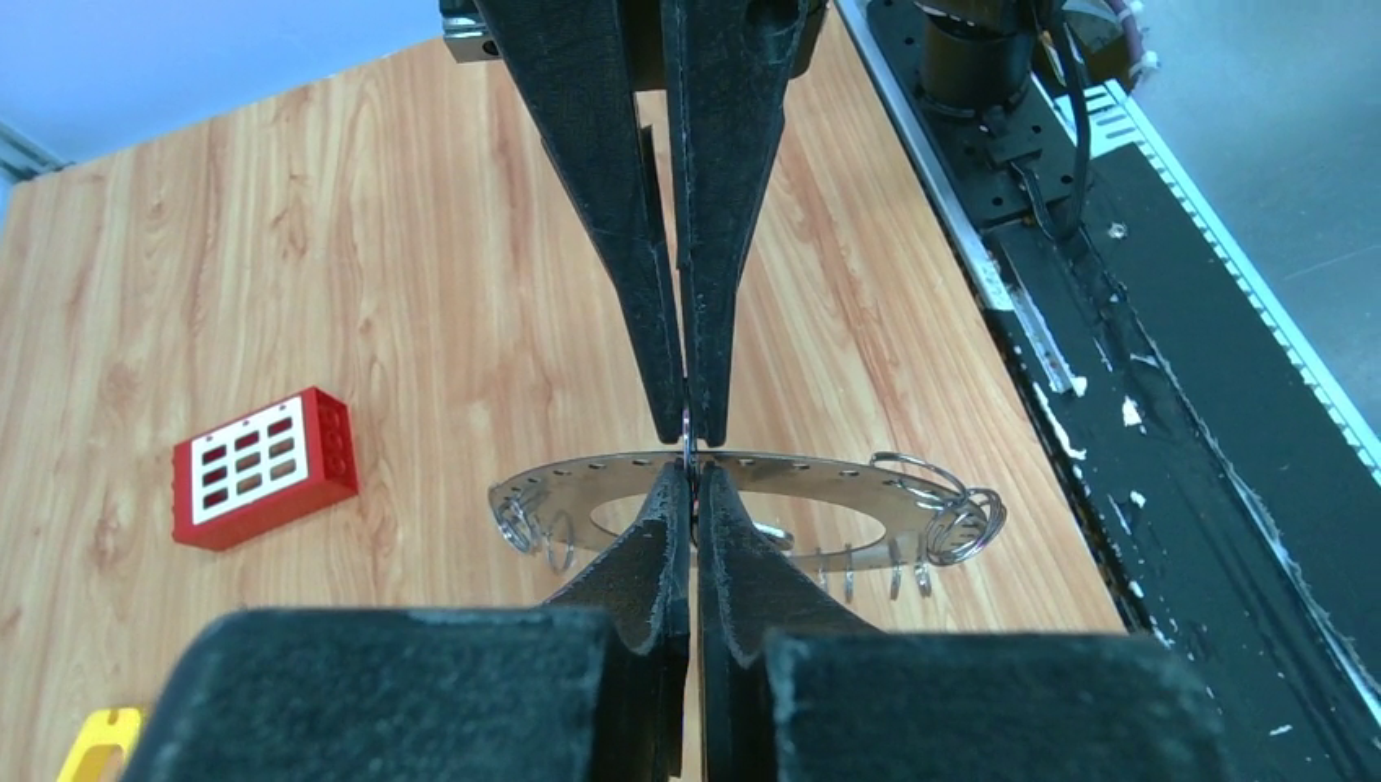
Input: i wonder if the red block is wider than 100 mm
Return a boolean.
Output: false
